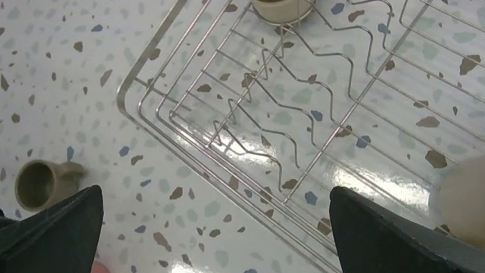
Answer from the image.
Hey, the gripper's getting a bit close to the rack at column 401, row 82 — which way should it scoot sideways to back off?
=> left
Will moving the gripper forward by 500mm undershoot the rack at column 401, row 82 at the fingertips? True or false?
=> false
